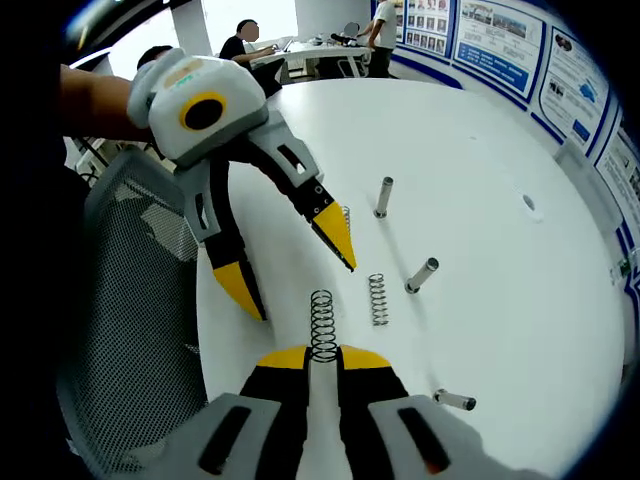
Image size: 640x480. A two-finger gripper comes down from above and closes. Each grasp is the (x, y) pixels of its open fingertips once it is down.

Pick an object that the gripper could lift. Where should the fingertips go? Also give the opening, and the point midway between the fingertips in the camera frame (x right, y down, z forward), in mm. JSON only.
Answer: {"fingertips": [[361, 198], [405, 201]], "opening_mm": 53, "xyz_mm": [70, -56, 235]}

